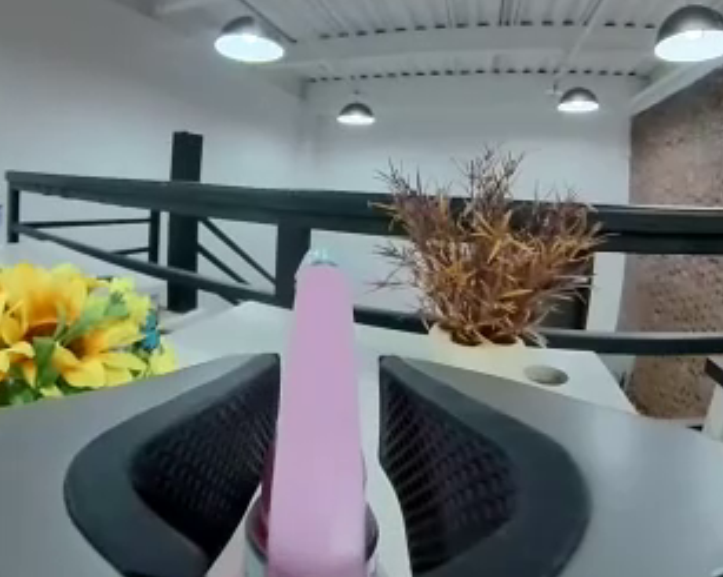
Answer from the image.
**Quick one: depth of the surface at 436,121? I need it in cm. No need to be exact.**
426 cm

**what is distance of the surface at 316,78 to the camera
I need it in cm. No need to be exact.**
446 cm

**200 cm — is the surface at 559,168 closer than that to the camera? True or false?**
false

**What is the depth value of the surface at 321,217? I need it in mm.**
634 mm

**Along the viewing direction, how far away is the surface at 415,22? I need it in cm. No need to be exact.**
285 cm

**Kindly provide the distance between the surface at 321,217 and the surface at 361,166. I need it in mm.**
4354 mm

